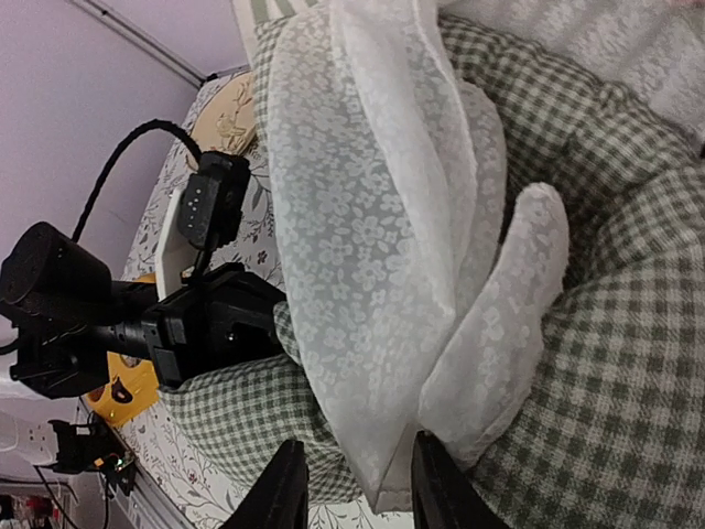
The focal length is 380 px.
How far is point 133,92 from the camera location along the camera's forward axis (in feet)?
2.141

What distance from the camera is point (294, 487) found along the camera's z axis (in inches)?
2.85

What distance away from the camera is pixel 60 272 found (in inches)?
6.73

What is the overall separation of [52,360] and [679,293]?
347 mm

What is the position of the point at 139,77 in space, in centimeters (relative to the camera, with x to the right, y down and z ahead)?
(-46.5, -39.9, 65.3)

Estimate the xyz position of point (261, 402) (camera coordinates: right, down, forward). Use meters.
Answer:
(-0.042, 0.063, 0.158)

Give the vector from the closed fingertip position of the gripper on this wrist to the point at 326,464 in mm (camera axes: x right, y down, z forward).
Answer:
(-15, 44, 69)

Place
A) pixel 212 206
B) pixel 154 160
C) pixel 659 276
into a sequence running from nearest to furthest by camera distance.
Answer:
pixel 659 276, pixel 212 206, pixel 154 160

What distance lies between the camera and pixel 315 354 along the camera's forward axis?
11.0cm

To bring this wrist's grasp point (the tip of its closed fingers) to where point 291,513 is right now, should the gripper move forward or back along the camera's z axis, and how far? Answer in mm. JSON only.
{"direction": "back", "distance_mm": 27}

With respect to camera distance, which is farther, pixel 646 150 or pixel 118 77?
pixel 118 77

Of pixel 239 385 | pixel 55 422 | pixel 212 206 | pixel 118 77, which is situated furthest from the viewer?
pixel 118 77

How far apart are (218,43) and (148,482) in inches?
30.89

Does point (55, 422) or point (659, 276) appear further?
point (55, 422)

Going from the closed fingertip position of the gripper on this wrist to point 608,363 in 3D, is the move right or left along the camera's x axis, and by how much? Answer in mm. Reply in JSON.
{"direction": "right", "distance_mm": 71}

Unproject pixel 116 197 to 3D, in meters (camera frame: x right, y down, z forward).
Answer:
(-0.507, -0.137, 0.682)

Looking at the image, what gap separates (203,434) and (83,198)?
693mm

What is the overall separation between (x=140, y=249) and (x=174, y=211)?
21.41 inches

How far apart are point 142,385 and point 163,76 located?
0.650 meters

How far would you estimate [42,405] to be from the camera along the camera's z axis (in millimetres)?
586

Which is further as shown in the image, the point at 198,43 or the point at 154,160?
the point at 154,160

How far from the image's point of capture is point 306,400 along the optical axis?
156mm

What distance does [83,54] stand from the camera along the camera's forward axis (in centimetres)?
53.5

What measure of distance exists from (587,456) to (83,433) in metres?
0.737

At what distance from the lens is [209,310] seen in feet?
0.636

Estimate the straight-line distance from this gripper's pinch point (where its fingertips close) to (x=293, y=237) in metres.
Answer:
0.069

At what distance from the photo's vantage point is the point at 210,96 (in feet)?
2.204
